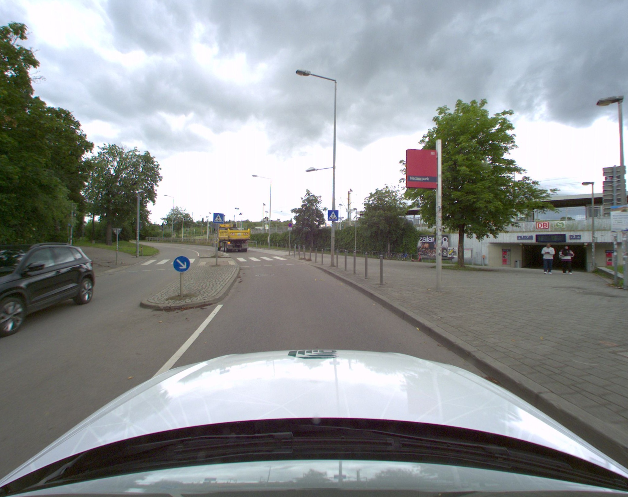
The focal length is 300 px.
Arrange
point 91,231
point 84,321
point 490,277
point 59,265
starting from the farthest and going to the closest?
point 91,231, point 490,277, point 59,265, point 84,321

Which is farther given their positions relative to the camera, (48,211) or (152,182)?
(152,182)

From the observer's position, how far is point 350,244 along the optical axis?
42.3 meters

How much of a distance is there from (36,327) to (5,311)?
0.62m

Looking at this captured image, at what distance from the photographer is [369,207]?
3676 cm

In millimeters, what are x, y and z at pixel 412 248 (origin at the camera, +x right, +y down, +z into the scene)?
(11951, -91, 36309)

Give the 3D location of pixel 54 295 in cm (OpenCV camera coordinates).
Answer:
(-560, 100, 634)

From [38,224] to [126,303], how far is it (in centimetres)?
1174

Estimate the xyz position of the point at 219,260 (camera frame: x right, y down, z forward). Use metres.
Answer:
(-7.04, 0.89, 22.00)

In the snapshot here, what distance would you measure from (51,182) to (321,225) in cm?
3710

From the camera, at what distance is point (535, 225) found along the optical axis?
3022 cm

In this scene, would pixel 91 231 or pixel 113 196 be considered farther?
pixel 91 231

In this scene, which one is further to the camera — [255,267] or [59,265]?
[255,267]

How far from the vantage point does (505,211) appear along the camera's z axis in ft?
56.7

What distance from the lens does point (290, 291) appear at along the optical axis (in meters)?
8.92

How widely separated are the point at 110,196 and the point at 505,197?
4467cm

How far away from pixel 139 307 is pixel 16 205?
944cm

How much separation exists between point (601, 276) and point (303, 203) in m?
33.5

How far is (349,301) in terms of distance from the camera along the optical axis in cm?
746

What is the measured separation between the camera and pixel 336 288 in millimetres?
9223

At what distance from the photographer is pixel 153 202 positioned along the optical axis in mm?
42464

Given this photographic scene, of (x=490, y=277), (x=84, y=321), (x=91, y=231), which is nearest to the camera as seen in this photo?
(x=84, y=321)

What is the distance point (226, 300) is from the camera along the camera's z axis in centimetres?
763
